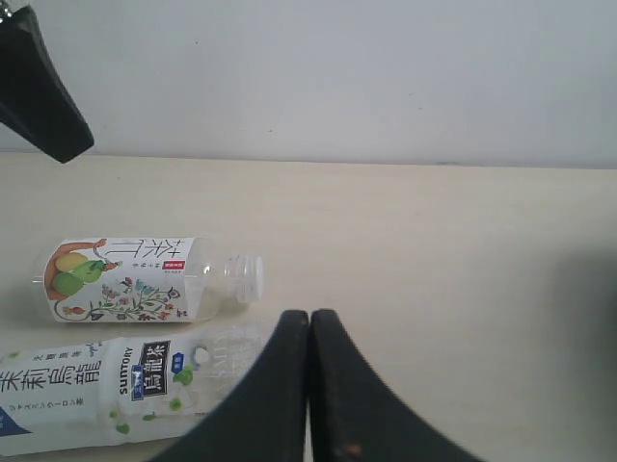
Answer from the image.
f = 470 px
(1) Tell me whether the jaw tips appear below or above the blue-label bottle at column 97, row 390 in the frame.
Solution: In the frame, the jaw tips are above the blue-label bottle at column 97, row 390.
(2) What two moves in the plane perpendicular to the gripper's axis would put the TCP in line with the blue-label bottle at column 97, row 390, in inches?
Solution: Move 4.7 inches to the left and 4.7 inches down.
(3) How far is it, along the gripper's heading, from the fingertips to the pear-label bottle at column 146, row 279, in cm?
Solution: 22.9 centimetres in the pointing direction.
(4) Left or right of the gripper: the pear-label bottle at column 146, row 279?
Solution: My answer: left.
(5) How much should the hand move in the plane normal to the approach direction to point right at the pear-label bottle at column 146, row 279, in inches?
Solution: To center the pear-label bottle at column 146, row 279 on the tool axis, the gripper moves 4.8 inches to the left and 4.2 inches down.
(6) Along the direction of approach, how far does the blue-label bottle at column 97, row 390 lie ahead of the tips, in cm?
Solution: The blue-label bottle at column 97, row 390: 12.2 centimetres.
